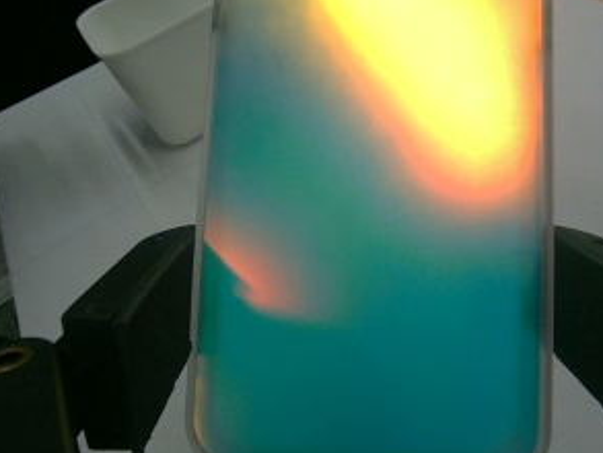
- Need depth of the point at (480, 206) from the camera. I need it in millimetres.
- 81 mm
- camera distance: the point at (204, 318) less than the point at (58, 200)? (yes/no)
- yes
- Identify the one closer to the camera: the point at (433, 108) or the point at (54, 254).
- the point at (433, 108)
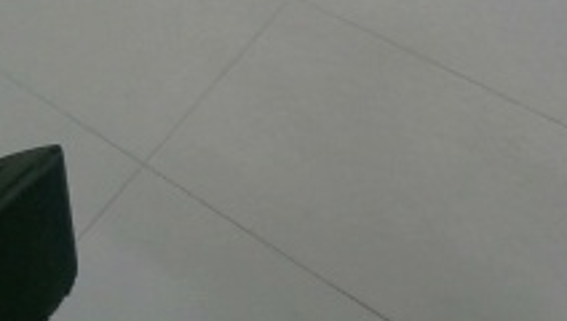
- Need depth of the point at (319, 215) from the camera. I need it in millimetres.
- 194 mm
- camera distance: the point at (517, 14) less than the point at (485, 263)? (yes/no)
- no
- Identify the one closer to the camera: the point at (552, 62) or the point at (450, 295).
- the point at (450, 295)
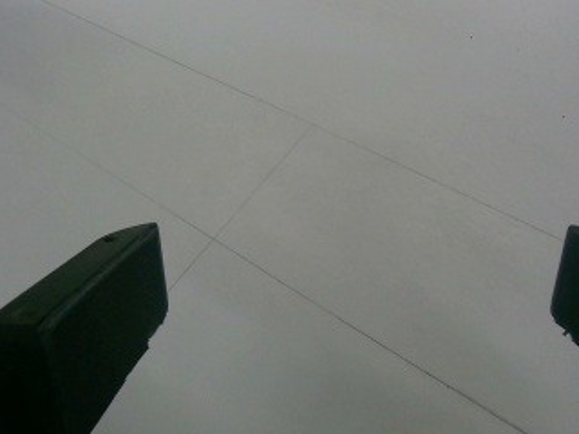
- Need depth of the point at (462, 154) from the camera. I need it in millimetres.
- 219 mm
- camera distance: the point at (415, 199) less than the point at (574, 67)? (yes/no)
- yes
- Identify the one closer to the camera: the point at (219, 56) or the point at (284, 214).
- the point at (284, 214)
